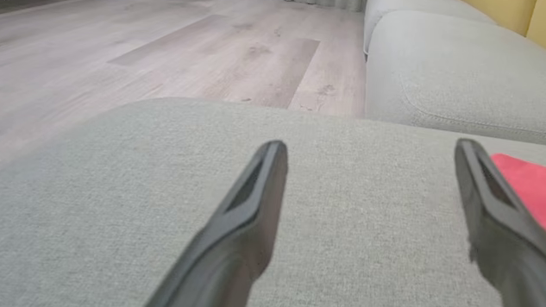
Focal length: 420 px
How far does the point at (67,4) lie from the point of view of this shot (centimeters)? 255.3 cm, roughly.
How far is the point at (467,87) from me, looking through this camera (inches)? Depth: 26.8 in.
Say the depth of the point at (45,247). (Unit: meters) About 0.291 m from the camera.
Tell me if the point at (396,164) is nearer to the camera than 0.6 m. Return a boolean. True
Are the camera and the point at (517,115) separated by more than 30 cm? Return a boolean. True
